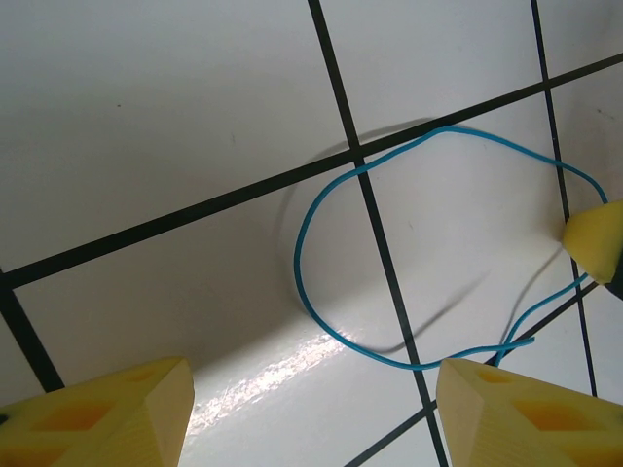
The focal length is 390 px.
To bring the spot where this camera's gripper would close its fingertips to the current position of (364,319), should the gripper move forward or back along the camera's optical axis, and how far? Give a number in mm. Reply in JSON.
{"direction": "forward", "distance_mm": 35}

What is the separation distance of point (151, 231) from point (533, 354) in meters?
0.168

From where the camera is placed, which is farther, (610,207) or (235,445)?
(610,207)

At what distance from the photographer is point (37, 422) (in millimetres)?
65

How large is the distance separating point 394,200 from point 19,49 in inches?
4.22

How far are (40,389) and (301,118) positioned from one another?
0.096 m

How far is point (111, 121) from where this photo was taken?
0.301 feet

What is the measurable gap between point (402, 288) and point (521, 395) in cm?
6.5

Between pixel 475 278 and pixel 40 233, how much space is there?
14.3 centimetres

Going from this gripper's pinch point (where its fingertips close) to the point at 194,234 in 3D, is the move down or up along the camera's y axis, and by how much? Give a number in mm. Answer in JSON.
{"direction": "up", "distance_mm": 34}

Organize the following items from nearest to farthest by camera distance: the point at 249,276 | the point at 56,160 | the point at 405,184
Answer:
the point at 56,160 → the point at 249,276 → the point at 405,184

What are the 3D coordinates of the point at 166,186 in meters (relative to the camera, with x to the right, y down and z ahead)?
(-0.037, -0.013, 0.098)

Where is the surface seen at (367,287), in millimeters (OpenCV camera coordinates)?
(19, 17, 129)

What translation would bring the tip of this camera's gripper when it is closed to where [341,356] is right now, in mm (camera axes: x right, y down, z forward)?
(9, 5, 32)

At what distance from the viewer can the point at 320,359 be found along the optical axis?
0.403 ft

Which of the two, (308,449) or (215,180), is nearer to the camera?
(215,180)

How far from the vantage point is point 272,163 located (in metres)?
0.110

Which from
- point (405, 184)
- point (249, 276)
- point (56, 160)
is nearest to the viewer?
point (56, 160)

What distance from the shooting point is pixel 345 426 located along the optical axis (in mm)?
129

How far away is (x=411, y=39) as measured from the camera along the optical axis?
128 millimetres

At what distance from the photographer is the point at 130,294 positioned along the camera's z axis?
0.318 ft

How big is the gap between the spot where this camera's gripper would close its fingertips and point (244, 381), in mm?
29

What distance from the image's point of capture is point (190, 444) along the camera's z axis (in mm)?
107

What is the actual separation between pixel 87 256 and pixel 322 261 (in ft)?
0.211

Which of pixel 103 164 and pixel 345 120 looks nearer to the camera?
pixel 103 164

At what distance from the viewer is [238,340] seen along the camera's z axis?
110 millimetres

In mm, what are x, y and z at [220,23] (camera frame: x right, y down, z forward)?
(-23, -56, 101)
